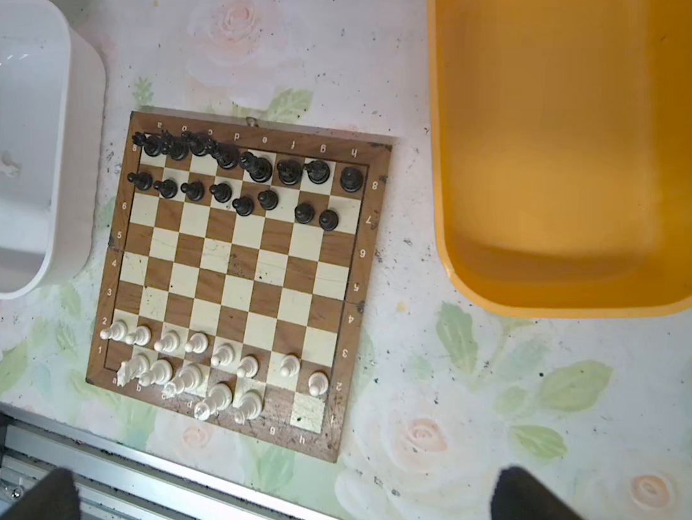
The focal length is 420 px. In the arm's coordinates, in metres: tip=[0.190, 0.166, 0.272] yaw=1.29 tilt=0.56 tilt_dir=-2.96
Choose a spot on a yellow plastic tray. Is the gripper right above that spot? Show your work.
Yellow plastic tray: at (587, 102)
Spot straight below the gripper: (369, 323)
Gap right in the image ≈ 0.159 m
Gap up in the image ≈ 0.156 m
Image right, in the arm's axes = (cos(yaw), sin(yaw)) = (cos(1.29), sin(1.29)) = (0.277, 0.961)
Image up, in the arm's axes = (-sin(yaw), cos(yaw)) = (-0.961, 0.277)
Move = gap right · image right + gap up · image up = 0.159 · (0.277, 0.961) + 0.156 · (-0.961, 0.277) = (-0.106, 0.196) m
Target = tip + move = (0.190, 0.166) + (-0.106, 0.196) = (0.084, 0.362) m
Length of the move = √((-0.106)² + 0.196²) = 0.223 m
Lined up (within 0.02 m)? 0.223 ≥ 0.02, so no
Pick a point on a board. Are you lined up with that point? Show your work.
Board: at (261, 280)
Spot straight below the gripper: (369, 323)
Gap right in the image ≈ -0.088 m
Gap up in the image ≈ 0.033 m
Image right, in the arm's axes = (cos(yaw), sin(yaw)) = (cos(1.29), sin(1.29)) = (0.277, 0.961)
Image up, in the arm's axes = (-sin(yaw), cos(yaw)) = (-0.961, 0.277)
Move = gap right · image right + gap up · image up = -0.088 · (0.277, 0.961) + 0.033 · (-0.961, 0.277) = (-0.056, -0.075) m
Target = tip + move = (0.190, 0.166) + (-0.056, -0.075) = (0.134, 0.091) m
Length of the move = √((-0.056)² + (-0.075)²) = 0.094 m
Lined up (within 0.02 m)? 0.094 ≥ 0.02, so no
